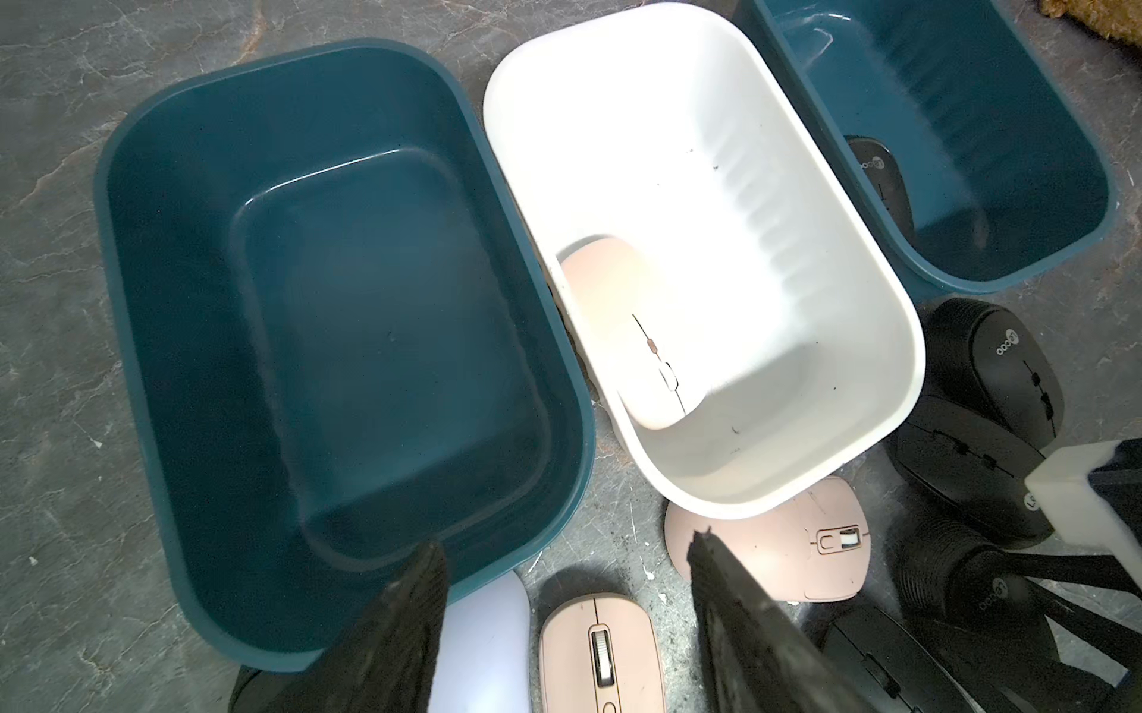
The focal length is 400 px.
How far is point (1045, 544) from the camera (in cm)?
22.2
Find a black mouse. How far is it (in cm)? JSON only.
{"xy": [957, 454], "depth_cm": 23.0}
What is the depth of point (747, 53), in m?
0.222
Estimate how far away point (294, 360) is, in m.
0.221
